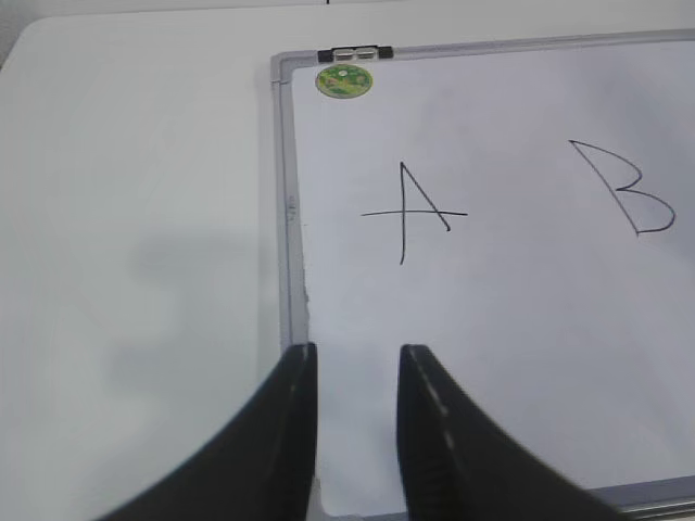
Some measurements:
Relative to the camera, is the surface at (504, 32) nearer than the surface at (351, 480)? -> No.
How far apart, point to point, are the surface at (351, 480) and the surface at (504, 32)? (in millimeters) -> 510 mm.
What depth does the camera see the surface at (419, 150) at? (in millimeters) -> 468 mm.
